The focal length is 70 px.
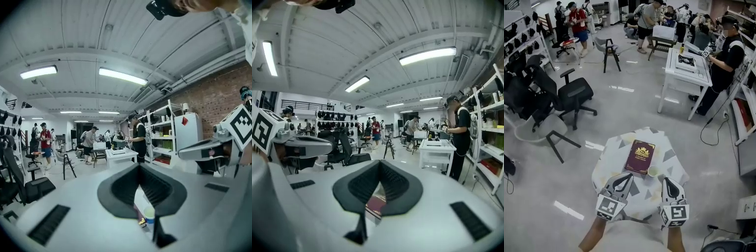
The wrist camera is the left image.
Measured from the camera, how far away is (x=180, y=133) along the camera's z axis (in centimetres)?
139.7

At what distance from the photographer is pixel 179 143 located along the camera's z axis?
1.411 metres

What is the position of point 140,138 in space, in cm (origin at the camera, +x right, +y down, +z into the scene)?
(30.3, 26.7, 152.7)

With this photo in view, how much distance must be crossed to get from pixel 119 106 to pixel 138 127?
3.085 meters

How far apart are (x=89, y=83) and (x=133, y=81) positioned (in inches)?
63.02

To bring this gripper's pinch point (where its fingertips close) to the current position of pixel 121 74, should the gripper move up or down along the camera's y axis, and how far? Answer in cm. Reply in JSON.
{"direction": "up", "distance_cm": 121.5}

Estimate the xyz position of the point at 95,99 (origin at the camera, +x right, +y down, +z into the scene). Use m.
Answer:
(-1.489, -1.268, 3.455)

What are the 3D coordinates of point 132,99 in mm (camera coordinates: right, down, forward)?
(295, -1252, 3397)

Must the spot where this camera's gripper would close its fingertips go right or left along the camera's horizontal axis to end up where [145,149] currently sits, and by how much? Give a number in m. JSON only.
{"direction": "right", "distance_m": 0.409}

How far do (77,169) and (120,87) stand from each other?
332.4 centimetres

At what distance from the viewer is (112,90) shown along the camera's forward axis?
109.70 inches

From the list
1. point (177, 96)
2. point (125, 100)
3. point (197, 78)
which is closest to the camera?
point (197, 78)

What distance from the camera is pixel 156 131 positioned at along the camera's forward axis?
2.258 metres

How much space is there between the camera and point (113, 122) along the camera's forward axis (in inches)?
223.37

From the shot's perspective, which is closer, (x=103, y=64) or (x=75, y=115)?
(x=103, y=64)

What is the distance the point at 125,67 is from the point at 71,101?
3.204 meters

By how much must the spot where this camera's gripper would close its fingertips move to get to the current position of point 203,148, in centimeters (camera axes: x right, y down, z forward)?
(13.5, -0.6, -0.6)

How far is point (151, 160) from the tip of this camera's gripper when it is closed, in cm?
250.9

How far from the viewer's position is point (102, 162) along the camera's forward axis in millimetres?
3094

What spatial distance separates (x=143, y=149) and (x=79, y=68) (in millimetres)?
2640

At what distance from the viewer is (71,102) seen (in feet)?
11.338

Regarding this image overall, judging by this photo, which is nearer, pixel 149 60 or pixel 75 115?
pixel 149 60

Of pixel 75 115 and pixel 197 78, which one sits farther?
pixel 75 115

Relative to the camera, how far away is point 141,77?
1999 millimetres

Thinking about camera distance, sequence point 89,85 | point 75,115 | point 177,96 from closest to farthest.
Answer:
point 177,96, point 89,85, point 75,115

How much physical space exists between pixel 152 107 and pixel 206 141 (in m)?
3.343

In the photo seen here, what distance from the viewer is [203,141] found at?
0.133 metres
